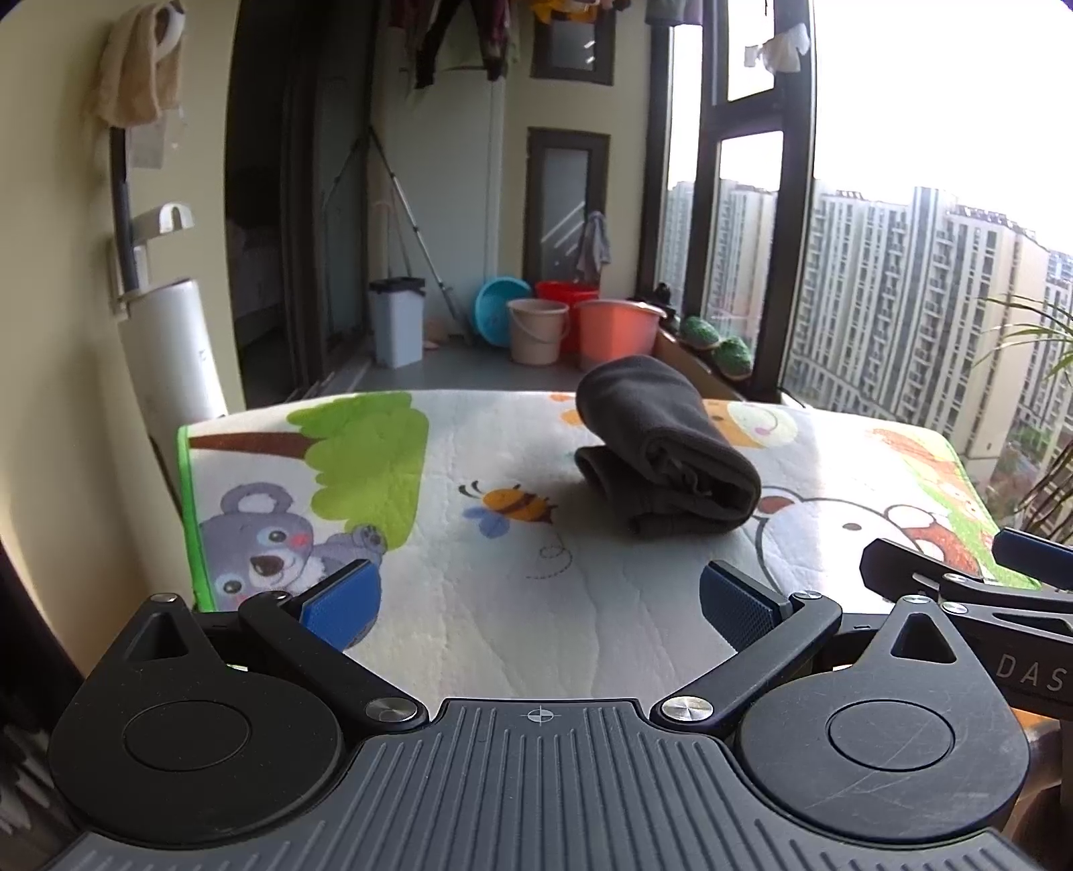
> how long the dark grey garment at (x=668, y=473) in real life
about 16.0 cm
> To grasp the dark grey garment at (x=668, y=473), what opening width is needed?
about 9.4 cm
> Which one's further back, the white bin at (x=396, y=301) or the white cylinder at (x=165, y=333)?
the white bin
